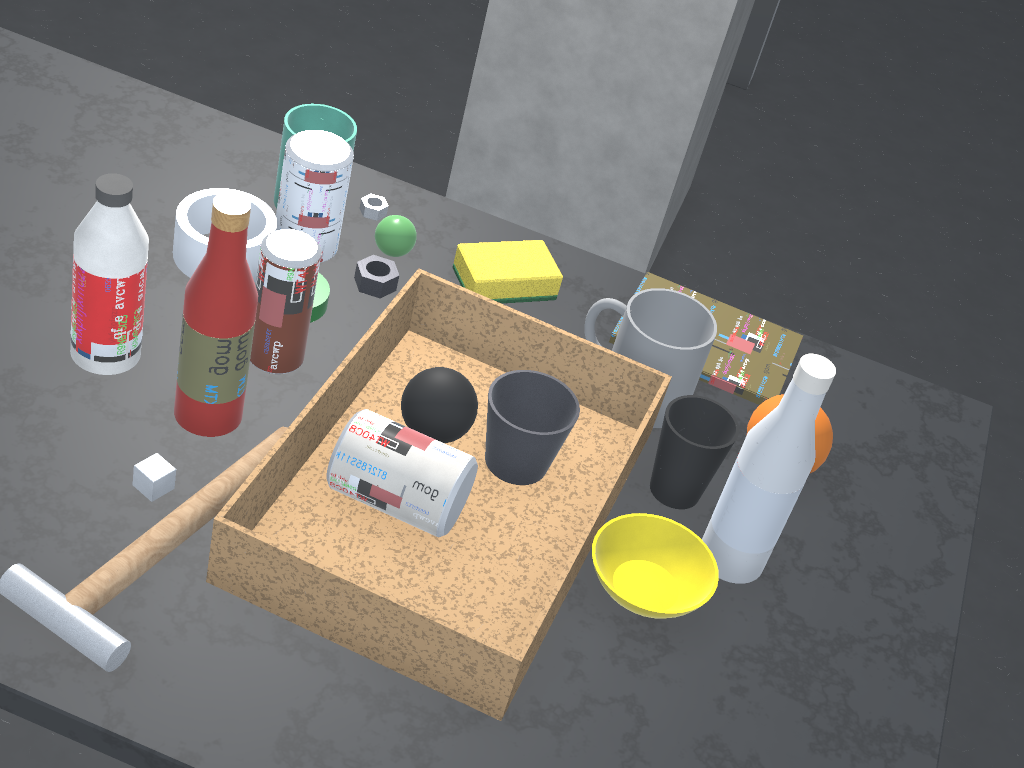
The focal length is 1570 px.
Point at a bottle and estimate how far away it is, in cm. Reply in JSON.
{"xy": [768, 476], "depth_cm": 129.0}
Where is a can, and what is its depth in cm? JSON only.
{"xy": [401, 472], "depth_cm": 129.5}
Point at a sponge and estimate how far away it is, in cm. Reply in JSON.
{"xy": [508, 270], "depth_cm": 158.5}
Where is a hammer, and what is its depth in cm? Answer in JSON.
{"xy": [123, 569], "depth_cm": 121.5}
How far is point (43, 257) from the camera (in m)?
1.501
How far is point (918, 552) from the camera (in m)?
1.453
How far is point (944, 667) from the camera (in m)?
1.354
